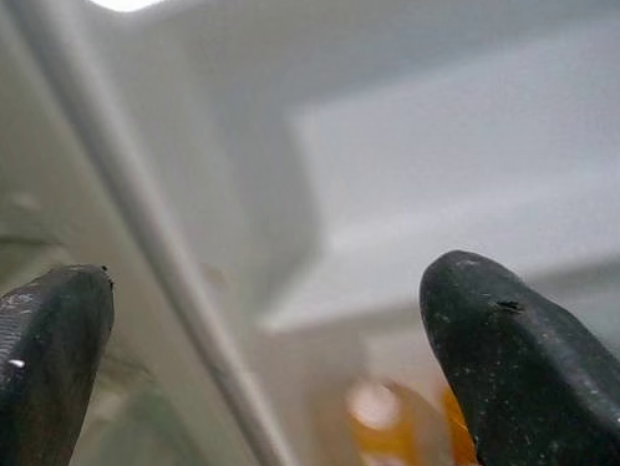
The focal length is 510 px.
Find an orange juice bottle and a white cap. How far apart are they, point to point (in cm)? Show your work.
Orange juice bottle: pixel (456, 440), depth ≈ 45.8 cm
White cap: pixel (372, 403), depth ≈ 45.1 cm
Difference in the image plane ≈ 8.6 cm
Depth difference = 45.8 - 45.1 = 0.7 cm
Total distance = √(difference in the image plane² + depth difference²) = √(8.6² + 0.7²) = 8.6 cm
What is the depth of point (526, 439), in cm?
7.0
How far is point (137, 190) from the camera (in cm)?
26.1
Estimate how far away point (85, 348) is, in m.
0.083
